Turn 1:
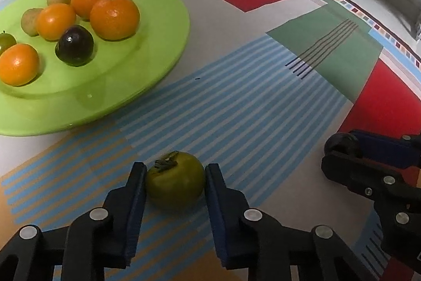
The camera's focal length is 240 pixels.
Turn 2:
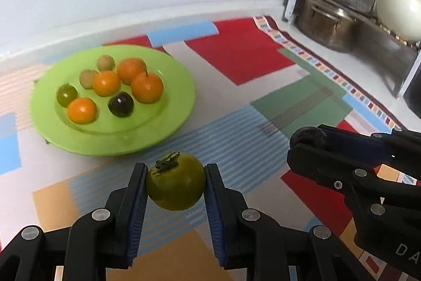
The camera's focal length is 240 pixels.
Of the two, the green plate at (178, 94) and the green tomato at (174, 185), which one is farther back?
The green plate
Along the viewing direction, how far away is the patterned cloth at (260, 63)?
Around 0.418 m
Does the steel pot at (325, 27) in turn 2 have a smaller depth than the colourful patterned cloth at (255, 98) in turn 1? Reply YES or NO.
NO
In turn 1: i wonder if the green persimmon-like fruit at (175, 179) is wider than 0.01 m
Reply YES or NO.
YES
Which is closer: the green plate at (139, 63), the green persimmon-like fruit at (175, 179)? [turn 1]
The green persimmon-like fruit
